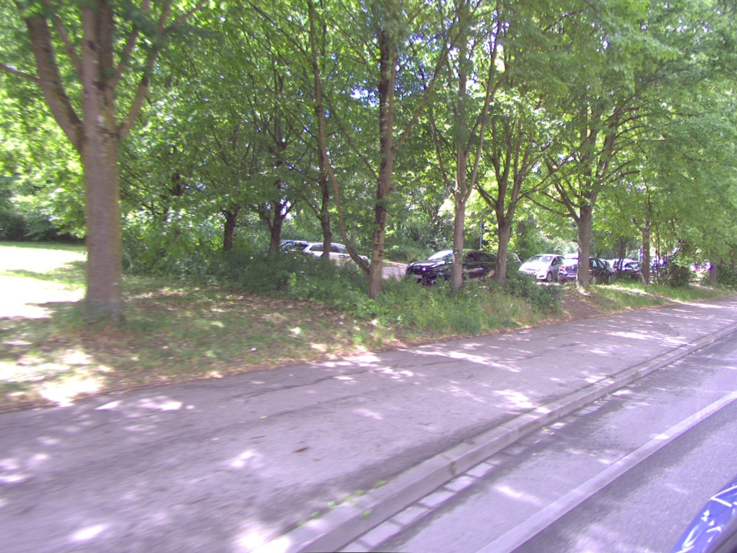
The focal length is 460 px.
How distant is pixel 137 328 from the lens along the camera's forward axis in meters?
6.11

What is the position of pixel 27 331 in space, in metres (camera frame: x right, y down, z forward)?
(-4.27, 0.66, 5.63)

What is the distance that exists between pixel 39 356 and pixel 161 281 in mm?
7358

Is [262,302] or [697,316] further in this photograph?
[697,316]

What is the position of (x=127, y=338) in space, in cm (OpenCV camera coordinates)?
(-311, 76, 583)

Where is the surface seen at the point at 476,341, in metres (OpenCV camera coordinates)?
(1.89, 1.11, 8.14)

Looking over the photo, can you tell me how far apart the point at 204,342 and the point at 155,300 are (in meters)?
3.19

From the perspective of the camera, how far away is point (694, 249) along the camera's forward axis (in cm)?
2302

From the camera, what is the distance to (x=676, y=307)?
1686 cm

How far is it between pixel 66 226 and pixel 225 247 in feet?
18.9

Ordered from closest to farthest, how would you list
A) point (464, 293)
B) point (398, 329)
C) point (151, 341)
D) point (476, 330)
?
point (151, 341) → point (398, 329) → point (476, 330) → point (464, 293)

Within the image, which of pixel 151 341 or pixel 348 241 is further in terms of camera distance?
pixel 348 241

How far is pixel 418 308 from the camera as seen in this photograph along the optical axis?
363 inches

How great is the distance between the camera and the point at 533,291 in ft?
43.8

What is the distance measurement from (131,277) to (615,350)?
12.0 metres

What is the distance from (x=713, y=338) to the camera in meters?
10.4

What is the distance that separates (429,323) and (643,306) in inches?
447

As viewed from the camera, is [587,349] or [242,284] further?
[242,284]

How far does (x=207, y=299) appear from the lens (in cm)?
919

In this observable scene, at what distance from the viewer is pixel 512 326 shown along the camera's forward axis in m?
10.0

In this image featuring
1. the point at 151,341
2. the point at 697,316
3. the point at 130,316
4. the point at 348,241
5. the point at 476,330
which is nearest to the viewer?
the point at 151,341

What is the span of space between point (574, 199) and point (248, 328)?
56.7ft

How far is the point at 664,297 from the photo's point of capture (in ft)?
63.5
